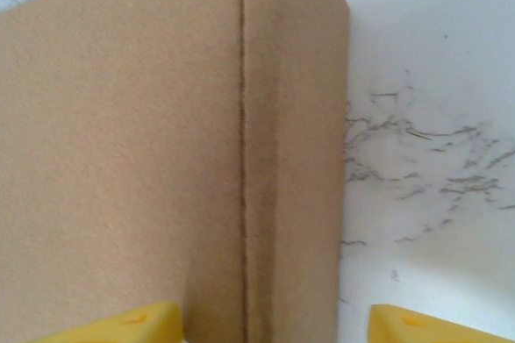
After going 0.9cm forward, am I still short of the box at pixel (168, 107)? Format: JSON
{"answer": true}
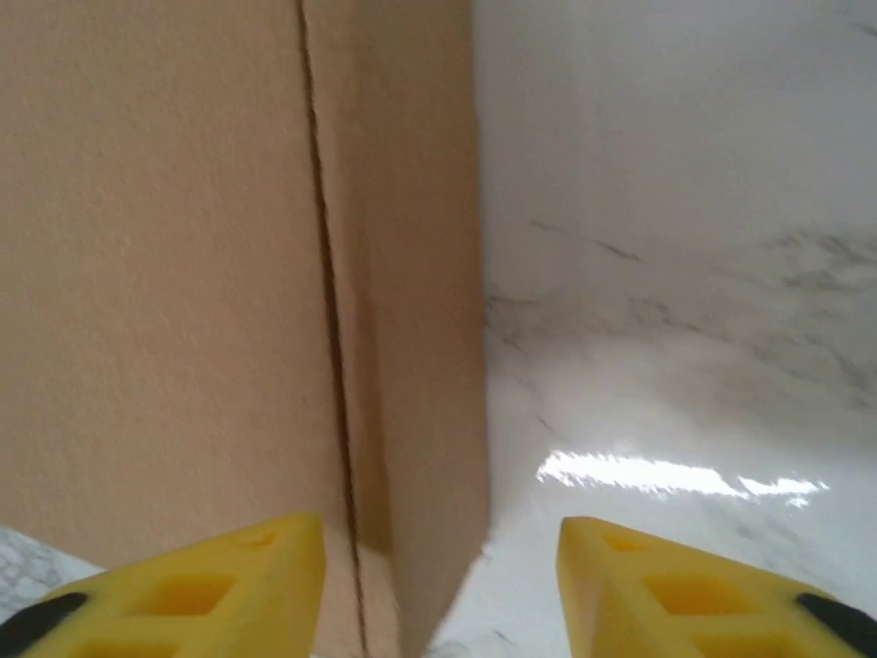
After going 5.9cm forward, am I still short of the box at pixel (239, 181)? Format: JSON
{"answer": false}
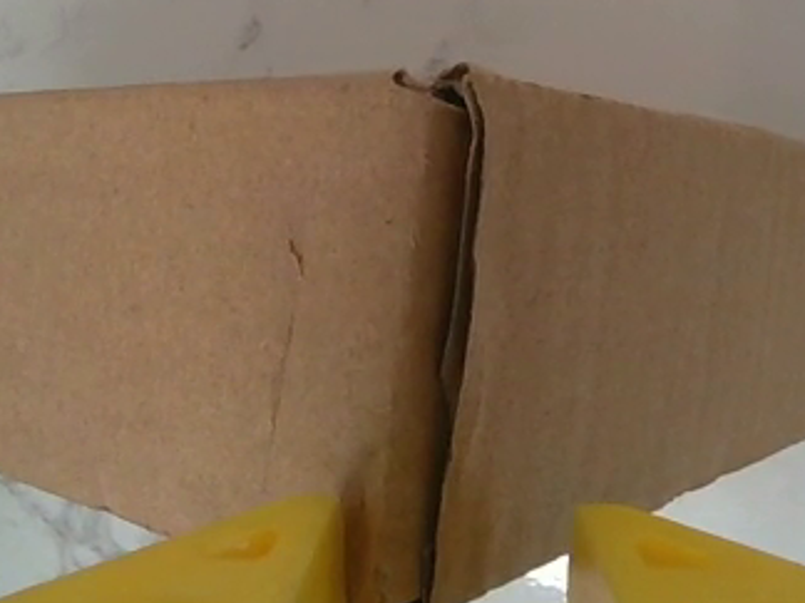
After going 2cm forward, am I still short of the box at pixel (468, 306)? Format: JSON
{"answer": false}
